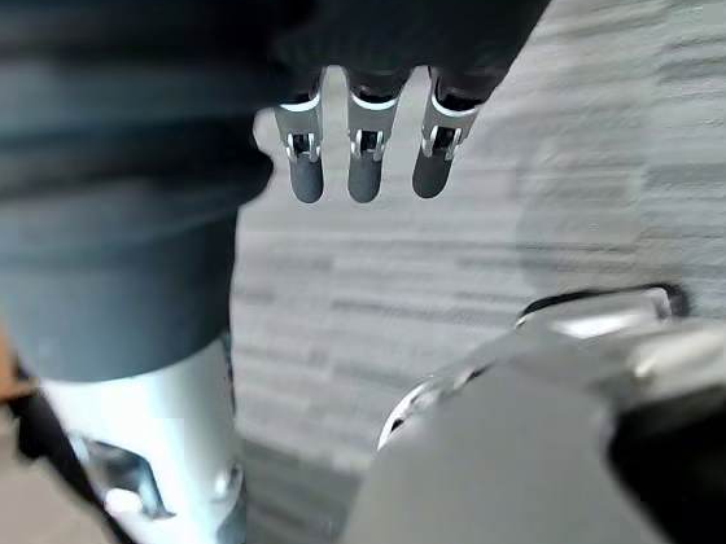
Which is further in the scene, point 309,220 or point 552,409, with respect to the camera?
point 309,220

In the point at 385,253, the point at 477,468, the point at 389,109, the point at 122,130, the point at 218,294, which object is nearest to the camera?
the point at 122,130

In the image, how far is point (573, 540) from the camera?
0.267 feet

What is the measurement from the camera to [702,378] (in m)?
0.13

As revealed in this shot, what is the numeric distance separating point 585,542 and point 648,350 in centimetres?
8.7

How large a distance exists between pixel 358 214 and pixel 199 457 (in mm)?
667

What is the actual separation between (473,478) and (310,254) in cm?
70.0

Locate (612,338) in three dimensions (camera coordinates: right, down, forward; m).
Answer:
(0.097, 0.026, 0.158)

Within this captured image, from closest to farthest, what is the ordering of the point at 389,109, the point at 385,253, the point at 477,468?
the point at 477,468 → the point at 389,109 → the point at 385,253

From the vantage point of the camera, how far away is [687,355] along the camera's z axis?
13.9 cm

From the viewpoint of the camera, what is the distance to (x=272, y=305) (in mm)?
830

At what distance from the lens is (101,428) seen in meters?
0.07

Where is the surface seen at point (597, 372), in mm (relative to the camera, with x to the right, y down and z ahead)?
(79, 34, 136)

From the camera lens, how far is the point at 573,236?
1.834ft

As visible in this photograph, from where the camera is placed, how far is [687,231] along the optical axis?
1.642 ft

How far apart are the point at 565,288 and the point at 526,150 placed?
20.4 cm

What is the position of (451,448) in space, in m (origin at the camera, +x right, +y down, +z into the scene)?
(0.025, 0.051, 0.112)

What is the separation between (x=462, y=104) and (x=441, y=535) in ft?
0.38

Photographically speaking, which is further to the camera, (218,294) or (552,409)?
(552,409)

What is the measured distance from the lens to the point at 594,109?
54.7cm

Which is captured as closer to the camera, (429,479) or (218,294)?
(218,294)

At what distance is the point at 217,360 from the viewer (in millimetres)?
75

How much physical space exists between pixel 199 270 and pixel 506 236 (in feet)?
1.94
